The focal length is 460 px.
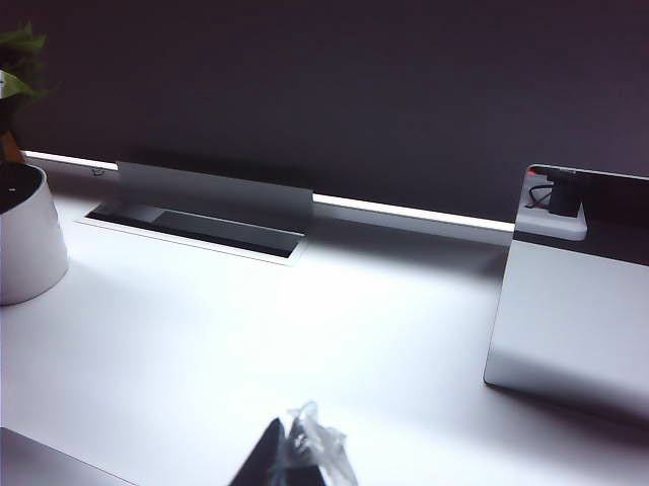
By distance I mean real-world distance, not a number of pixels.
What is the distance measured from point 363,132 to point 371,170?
6.1 centimetres

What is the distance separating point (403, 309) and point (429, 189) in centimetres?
19.5

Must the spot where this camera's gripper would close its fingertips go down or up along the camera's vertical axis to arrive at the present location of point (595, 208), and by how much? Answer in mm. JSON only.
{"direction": "up", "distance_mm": 62}

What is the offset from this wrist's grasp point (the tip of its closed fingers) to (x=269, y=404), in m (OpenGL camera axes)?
(-0.053, -0.128, -0.373)

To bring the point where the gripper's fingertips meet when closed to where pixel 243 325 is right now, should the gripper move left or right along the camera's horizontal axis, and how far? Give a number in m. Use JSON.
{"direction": "left", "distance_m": 0.095}

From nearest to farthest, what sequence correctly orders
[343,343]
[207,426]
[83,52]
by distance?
[207,426]
[343,343]
[83,52]

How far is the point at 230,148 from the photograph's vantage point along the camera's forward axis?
74.6 centimetres

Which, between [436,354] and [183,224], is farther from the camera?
[183,224]

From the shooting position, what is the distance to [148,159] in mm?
828

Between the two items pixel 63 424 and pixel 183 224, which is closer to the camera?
pixel 63 424

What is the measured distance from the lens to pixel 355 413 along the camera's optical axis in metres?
0.46

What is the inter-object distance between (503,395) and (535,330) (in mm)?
88

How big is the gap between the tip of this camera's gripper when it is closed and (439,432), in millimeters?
383

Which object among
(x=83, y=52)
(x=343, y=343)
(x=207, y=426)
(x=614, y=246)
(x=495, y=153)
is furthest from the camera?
(x=83, y=52)

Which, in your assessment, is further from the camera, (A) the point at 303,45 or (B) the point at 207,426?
(A) the point at 303,45

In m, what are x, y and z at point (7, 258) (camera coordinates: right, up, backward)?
(-0.393, -0.021, -0.564)

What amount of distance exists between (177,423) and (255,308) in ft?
0.54

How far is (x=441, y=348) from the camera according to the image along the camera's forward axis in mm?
511

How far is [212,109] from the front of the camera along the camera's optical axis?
2.336ft

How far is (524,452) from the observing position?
0.41 meters

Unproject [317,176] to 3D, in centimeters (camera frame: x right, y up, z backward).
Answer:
(-1.9, 10.2, -71.9)

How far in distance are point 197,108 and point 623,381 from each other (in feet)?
2.14

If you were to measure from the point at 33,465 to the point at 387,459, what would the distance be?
32.1 cm

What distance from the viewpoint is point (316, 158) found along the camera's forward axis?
70.0 cm

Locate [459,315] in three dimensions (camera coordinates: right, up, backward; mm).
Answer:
(154, -88, -550)

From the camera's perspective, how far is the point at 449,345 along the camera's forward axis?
51.5 cm

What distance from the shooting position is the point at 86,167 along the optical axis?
89.9cm
